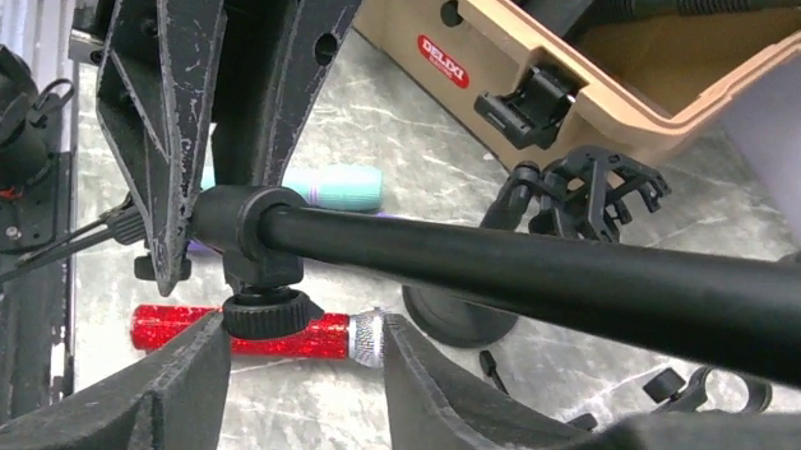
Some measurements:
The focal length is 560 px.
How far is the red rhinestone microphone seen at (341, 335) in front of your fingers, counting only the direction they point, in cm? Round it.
16 cm

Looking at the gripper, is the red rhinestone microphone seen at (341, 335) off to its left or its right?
right

